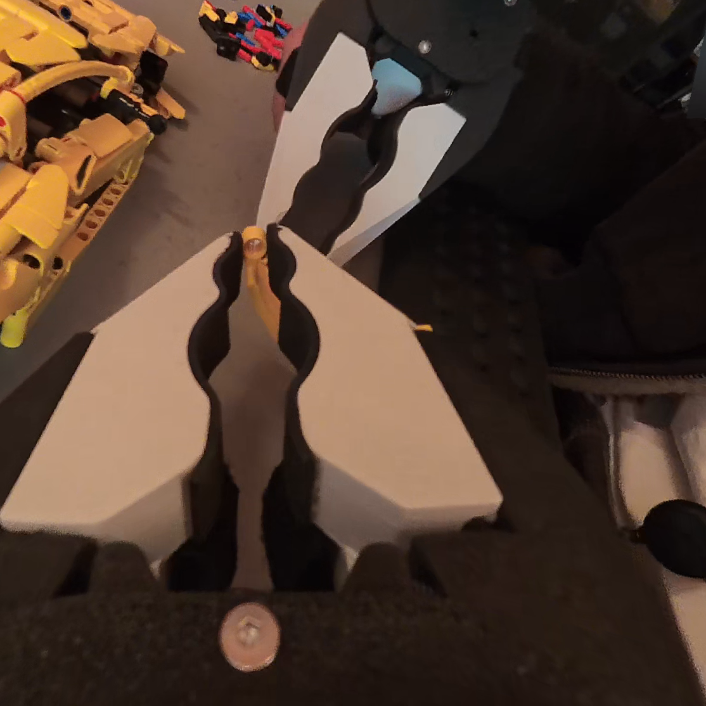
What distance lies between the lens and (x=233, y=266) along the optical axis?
11.6 cm

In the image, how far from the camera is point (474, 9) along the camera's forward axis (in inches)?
8.36

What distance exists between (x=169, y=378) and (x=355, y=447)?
3.2cm

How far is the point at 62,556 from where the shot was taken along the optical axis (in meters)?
0.059

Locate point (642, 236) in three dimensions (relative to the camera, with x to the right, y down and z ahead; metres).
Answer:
(0.160, -0.071, 0.319)

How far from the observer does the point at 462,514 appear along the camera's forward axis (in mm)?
72

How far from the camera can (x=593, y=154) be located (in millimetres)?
338

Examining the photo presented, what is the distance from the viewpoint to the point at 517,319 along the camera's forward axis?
0.989 feet

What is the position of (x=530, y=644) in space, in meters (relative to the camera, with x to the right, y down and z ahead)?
(0.016, 0.027, 0.058)

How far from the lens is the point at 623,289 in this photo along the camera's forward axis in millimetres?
320

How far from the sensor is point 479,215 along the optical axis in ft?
1.150

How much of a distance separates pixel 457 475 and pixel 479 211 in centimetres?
30.8

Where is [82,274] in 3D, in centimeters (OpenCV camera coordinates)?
(-10.5, -3.1, 18.0)

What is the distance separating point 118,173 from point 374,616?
20.3 centimetres

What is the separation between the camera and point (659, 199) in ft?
1.042
